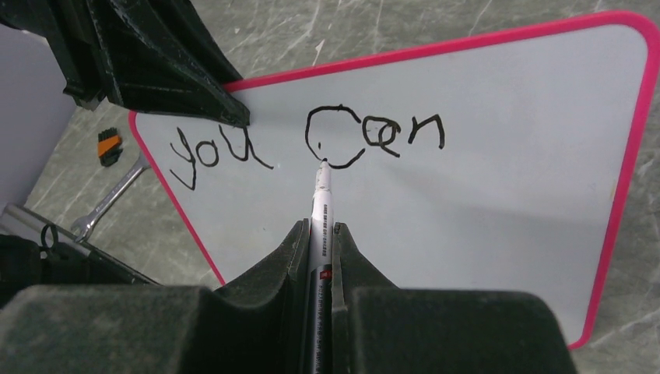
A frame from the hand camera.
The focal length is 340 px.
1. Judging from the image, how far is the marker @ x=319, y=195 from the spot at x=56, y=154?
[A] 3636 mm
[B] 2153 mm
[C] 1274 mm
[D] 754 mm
D
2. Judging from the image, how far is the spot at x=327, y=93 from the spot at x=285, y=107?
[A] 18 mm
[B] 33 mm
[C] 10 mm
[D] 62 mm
B
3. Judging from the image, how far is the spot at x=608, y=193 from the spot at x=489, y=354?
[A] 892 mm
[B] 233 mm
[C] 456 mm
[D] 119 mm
B
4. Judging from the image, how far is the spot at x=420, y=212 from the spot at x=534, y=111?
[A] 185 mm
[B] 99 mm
B
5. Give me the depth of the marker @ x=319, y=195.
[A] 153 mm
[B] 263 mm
A
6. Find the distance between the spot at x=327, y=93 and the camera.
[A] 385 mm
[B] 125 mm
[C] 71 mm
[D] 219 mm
D
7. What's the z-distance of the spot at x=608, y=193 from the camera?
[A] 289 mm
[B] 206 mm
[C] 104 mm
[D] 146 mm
B
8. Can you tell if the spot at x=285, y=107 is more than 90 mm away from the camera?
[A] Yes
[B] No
A
